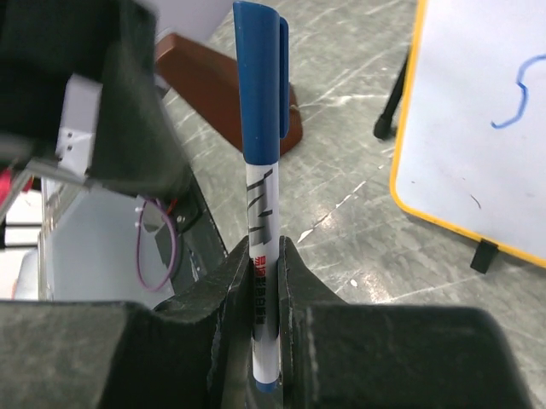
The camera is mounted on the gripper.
Compare the depth of point column 516, row 151 and the marker at pixel column 263, row 213; which is closer to the camera? Answer: marker at pixel column 263, row 213
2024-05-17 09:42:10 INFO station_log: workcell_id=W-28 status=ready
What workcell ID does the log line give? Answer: The workcell ID is W-28.
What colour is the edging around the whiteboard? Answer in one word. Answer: Yellow
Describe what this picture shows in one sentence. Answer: A black gripper holds a marker with a blue cap upright above a grey floor, with a yellow-edged whiteboard to the right and a brown object behind.
Could you estimate how far the brown block at pixel column 213, row 85 is from the camera (centimeters)? Answer: 36.4
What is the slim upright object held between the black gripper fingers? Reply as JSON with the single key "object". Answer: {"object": "marker"}
